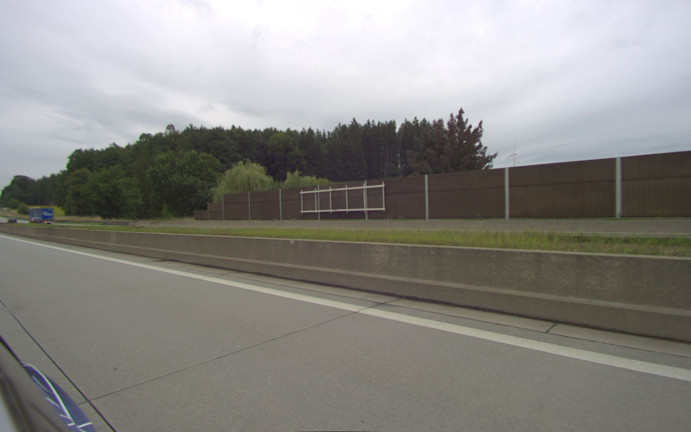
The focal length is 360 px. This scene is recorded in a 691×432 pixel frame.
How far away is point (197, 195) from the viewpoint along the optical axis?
210 ft

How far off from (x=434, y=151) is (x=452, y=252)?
27.6 m

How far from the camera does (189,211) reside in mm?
65273

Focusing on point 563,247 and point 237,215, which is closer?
point 563,247

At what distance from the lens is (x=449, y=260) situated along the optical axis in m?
6.24

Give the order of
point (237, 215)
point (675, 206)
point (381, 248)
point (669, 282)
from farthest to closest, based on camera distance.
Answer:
point (237, 215) → point (675, 206) → point (381, 248) → point (669, 282)

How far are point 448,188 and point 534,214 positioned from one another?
19.8 feet

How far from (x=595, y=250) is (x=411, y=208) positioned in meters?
24.3

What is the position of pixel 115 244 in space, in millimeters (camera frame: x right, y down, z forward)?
(-10911, 1406, 17420)

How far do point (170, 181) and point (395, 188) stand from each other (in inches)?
1952

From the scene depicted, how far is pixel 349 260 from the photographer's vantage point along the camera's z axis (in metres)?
7.68

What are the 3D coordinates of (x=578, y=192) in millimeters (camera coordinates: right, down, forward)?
(14384, -1297, 21622)

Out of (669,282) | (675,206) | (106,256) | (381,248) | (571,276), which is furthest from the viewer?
(675,206)

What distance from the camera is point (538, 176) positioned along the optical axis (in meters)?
23.0

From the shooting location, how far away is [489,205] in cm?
2506

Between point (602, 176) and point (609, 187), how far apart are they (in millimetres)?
705

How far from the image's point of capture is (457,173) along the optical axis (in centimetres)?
2647

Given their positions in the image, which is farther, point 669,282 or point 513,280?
point 513,280

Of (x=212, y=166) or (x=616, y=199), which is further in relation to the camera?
(x=212, y=166)

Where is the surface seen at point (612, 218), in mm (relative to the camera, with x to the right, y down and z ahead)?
(14831, 179, 19542)

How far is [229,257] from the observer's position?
10735mm

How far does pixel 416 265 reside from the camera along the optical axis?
6.62 m

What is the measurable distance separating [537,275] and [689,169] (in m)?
20.2
